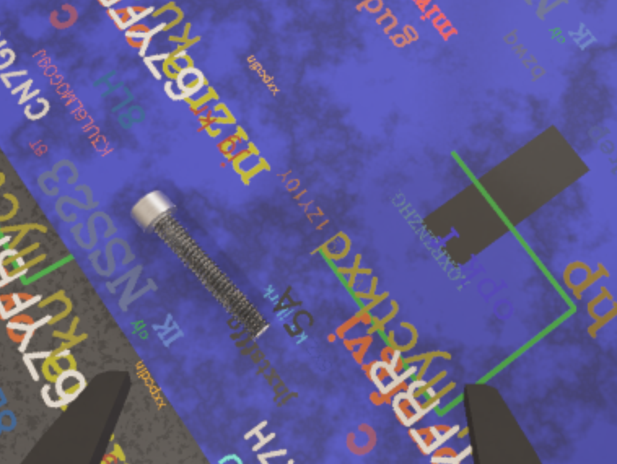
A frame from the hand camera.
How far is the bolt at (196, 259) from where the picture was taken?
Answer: 237 millimetres
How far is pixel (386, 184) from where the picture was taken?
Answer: 252 millimetres
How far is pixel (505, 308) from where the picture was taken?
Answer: 243 millimetres
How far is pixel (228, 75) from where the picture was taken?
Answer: 261 millimetres
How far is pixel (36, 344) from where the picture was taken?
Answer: 247 millimetres
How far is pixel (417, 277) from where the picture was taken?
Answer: 246 millimetres
